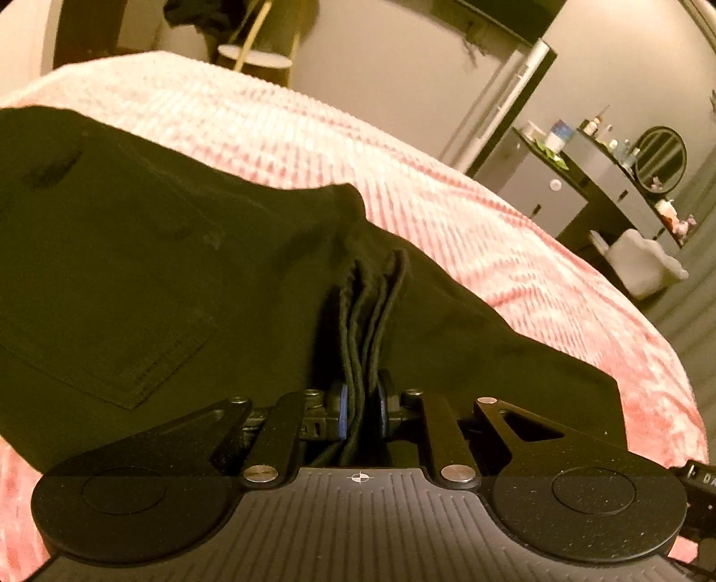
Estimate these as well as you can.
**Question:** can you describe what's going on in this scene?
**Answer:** a black gripper is pinching a fold of a dark garment that's spread out on a bed with a pink ribbed cover. behind the bed there's a vanity with a round mirror and some bottles on it, plus a pale chair and a grey curtain off to the right.

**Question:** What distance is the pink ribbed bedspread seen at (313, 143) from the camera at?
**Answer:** 37 cm from the camera.

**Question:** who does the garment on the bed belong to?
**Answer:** i can't tell who owns it from the photo.

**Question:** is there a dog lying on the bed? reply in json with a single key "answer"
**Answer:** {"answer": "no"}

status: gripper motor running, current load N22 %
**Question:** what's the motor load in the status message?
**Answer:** N22 %

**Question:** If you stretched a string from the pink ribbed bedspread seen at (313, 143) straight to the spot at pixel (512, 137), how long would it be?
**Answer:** roughly 140 cm

